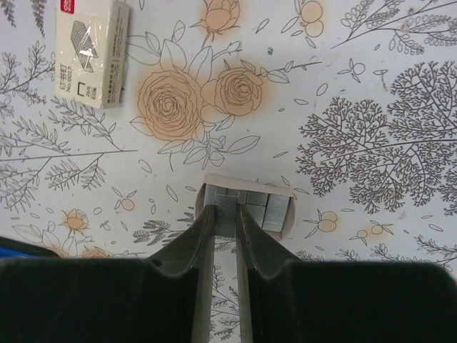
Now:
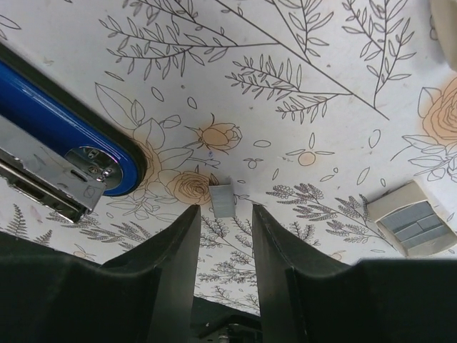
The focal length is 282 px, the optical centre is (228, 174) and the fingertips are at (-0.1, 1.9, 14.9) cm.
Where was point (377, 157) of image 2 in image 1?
[162, 175]
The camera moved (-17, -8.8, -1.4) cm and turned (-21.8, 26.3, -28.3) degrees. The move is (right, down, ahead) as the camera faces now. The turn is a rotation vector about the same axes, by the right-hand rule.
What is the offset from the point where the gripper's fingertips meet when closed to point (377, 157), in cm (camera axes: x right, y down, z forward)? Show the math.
Match in image 1: (162, 175)
Lens distortion: small
With the camera's turn undone = (162, 175) rotated by (21.8, -26.3, 28.3) degrees = (26, -37)
Disparity in x = 26 - 377 = -351 px
Pixels from centre = 26 - 228 = -202 px
Depth = (focal length × move right - pixels from centre × move ahead) / disparity = (282 × (-17) - (-202) × (-1.4)) / (-351) = (-4794 - 282.8) / (-351) = -5076.8 / (-351) = 14.5 cm
Right of the camera = (x - centre x) × depth / focal length = (377 - 228) × 14.5 / 282 = 7.7 cm
Down from the camera = (y - centre y) × depth / focal length = (157 - 174) × 14.5 / 282 = -0.9 cm
Offset = (right, down, depth) - fingertips = (7.7, -0.9, 14.5) - (-0.1, 1.9, 14.9) = (7.8, -2.8, -0.4) cm
Would closing now pinch that exact spot? no
